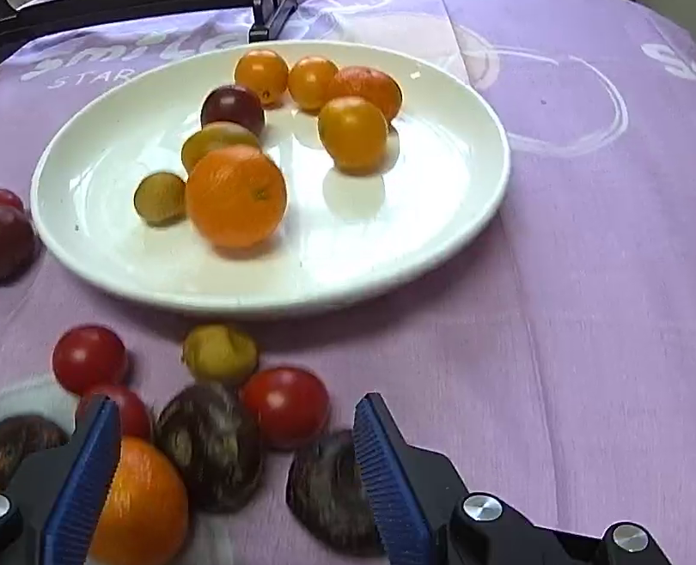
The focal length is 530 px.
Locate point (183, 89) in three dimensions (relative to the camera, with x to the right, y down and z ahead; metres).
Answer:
(-0.111, -0.136, 0.339)

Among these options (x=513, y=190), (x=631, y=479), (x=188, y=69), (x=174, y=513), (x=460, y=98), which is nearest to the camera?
(x=174, y=513)

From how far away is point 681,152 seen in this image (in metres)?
0.298

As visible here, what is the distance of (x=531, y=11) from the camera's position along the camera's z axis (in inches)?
17.91

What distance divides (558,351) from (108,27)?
0.554 meters

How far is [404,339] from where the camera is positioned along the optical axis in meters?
0.214

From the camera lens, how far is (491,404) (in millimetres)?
192

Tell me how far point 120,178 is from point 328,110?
12.9cm

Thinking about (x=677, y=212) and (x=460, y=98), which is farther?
(x=460, y=98)

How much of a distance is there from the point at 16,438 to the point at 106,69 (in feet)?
1.187

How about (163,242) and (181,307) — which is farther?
(163,242)

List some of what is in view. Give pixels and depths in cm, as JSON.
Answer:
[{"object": "white plate", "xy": [443, 203], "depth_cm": 26.2}, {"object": "yellow tomato", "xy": [353, 134], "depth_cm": 26.8}, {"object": "small yellow fruit", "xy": [220, 353], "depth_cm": 18.7}]

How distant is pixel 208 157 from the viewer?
0.224 meters

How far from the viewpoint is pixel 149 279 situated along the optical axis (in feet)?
0.750

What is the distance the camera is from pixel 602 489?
6.43 inches

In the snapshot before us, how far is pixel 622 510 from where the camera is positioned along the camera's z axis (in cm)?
15.7

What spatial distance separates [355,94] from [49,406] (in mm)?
233

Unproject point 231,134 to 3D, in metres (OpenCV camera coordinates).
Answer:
(-0.057, -0.074, 0.253)
